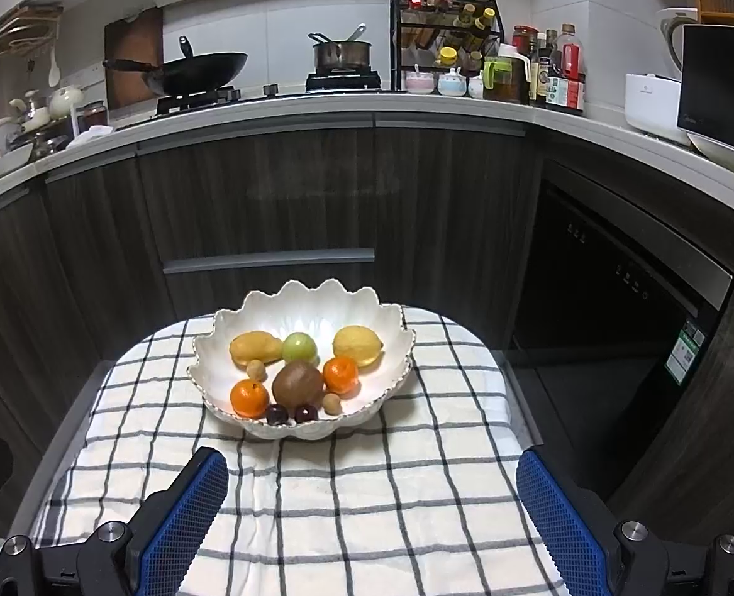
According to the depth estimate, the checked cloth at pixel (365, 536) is 32 centimetres from the camera.
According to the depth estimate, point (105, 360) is 116 centimetres from the camera.
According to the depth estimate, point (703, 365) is 36 centimetres from the camera.
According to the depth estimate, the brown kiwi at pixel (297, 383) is 43 centimetres from the camera.
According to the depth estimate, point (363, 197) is 92 centimetres from the camera.
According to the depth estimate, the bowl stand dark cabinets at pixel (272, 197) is 91 centimetres from the camera.
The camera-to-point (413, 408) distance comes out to 46 centimetres.
